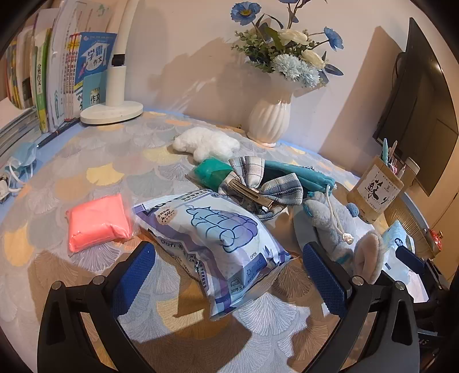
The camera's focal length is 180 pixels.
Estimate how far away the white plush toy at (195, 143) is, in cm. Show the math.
True span ≈ 9.0 cm
Edge pixels: (174, 138), (233, 152)
Apparent span = √((233 - 174)² + (152 - 138)²) = 61 px
Distance from the camera = focal length · true span / apparent span = 180 · 9.0 / 61 = 26.6 cm
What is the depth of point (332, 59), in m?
0.316
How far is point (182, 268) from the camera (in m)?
0.135
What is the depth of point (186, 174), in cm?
22.5
